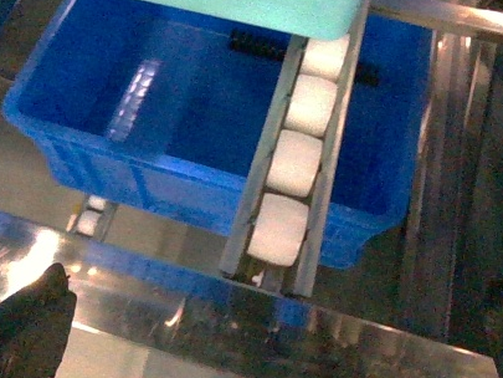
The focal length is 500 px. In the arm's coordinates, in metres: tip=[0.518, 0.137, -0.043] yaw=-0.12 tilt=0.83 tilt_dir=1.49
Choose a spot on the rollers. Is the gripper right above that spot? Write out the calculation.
Rollers: pixel (294, 161)
Going straight down, the gripper lands at: (268, 301)
Offset right in the picture ≈ 0.014 m
Offset up in the picture ≈ 0.067 m
Picture right, in the arm's axes = (cos(yaw), sin(yaw)) = (cos(-0.12), sin(-0.12)) = (0.993, -0.120)
Picture up, in the arm's axes = (-sin(yaw), cos(yaw)) = (0.120, 0.993)
Move = offset right · picture right + offset up · picture up = 0.014 · (0.993, -0.120) + 0.067 · (0.120, 0.993) = (0.022, 0.065) m
Target = tip + move = (0.518, 0.137) + (0.022, 0.065) = (0.540, 0.202) m
Distance to move = √(0.022² + 0.065²) = 0.069 m
Lined up (within 0.02 m)? 0.069 ≥ 0.02, so no
